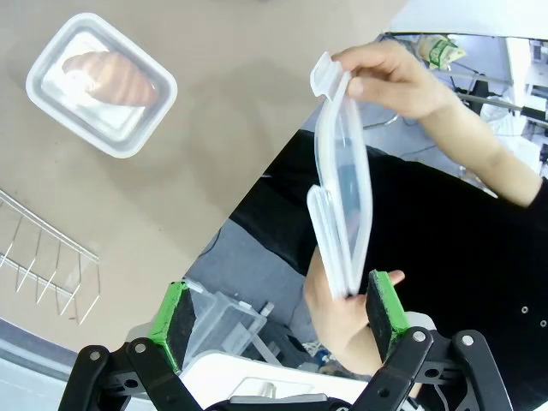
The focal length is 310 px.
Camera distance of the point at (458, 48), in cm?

165.6 cm.

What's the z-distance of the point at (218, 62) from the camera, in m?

0.459 m.

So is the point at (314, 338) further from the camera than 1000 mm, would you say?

Yep.

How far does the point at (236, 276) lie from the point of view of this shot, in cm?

183.1 cm.

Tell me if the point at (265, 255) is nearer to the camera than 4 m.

Yep.

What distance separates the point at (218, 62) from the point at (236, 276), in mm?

1513 mm.

